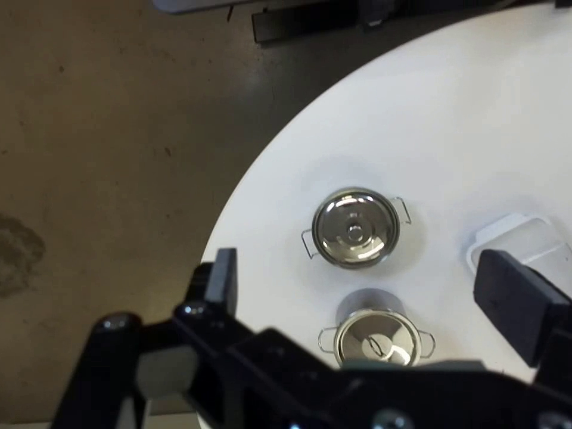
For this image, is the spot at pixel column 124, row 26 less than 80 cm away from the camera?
No.
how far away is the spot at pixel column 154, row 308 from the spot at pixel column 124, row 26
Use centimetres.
Just about 96.7 cm.
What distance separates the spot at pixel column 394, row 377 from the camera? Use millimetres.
Approximately 95 mm.
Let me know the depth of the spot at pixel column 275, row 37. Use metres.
1.164 m or so.
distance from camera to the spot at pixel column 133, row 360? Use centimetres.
Somewhere near 9.5 cm.
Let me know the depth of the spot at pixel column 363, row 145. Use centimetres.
Roughly 51.1 cm from the viewpoint.
